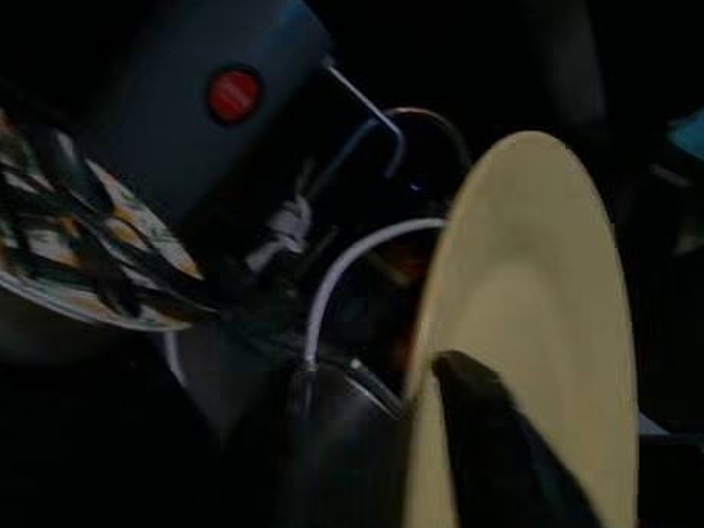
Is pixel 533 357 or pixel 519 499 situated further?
pixel 533 357

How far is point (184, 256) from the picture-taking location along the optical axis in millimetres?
350

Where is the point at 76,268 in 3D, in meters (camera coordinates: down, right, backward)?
(0.002, -0.111, -0.246)

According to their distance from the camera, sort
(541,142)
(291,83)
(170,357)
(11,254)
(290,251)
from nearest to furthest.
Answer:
(541,142)
(11,254)
(170,357)
(291,83)
(290,251)

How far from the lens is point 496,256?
18.8 cm

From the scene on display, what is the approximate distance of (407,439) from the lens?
0.348 ft

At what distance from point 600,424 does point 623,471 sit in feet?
0.078

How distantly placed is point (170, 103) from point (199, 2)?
71mm

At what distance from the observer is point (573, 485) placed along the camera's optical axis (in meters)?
0.079

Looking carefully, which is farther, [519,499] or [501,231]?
[501,231]

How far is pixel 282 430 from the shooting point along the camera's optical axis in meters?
0.088

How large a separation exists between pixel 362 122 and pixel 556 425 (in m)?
0.517

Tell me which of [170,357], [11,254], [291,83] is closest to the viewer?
[11,254]

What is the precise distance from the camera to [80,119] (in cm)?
42.1

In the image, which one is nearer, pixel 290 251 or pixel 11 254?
pixel 11 254

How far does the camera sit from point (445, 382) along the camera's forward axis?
10.3 centimetres

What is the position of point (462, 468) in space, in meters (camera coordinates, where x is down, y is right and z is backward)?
(0.028, 0.015, -0.086)

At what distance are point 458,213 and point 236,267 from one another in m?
0.550

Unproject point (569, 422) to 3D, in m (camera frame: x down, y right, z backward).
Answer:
(0.056, 0.077, -0.225)

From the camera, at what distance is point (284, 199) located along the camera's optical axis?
26.54 inches

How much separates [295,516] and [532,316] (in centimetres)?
15.0

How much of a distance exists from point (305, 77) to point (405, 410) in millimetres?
410

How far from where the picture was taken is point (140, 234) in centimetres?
32.2
